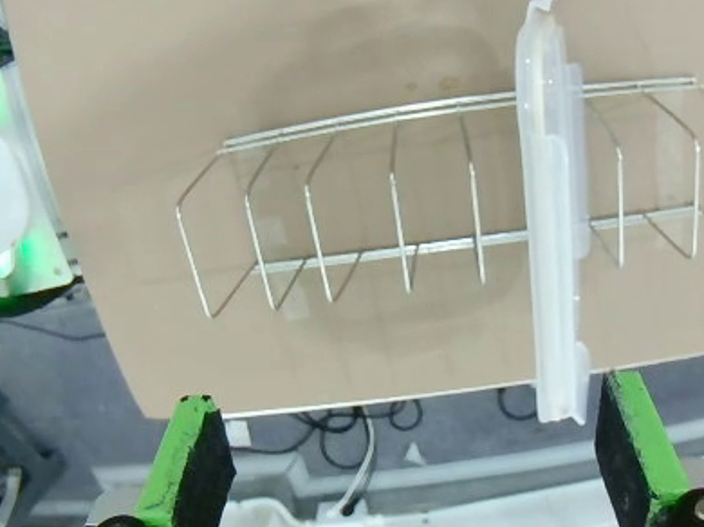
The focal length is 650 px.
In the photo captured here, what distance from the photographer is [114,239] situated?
447mm

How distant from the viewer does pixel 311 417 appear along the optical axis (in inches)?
63.54

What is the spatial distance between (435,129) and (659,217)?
6.20 inches

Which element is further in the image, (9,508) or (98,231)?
(9,508)

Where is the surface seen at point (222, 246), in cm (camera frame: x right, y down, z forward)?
(-8.7, -1.1, 43.8)

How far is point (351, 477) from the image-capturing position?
1.664 metres

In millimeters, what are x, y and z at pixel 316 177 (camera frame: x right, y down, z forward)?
(-23, -53, 410)

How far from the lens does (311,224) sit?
422mm

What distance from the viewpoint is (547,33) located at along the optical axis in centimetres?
23.6

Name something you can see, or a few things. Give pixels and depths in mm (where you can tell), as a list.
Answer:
- wire rack [394,246]
- lid [555,210]: 232 mm

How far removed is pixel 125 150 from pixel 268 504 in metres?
1.393

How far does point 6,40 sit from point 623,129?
0.526m

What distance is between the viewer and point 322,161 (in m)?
0.405

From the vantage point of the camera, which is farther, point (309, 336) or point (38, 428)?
point (38, 428)

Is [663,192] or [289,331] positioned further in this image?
[289,331]

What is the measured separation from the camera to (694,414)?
1.484 meters

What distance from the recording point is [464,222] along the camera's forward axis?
1.350 feet

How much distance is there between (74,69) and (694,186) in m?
0.413
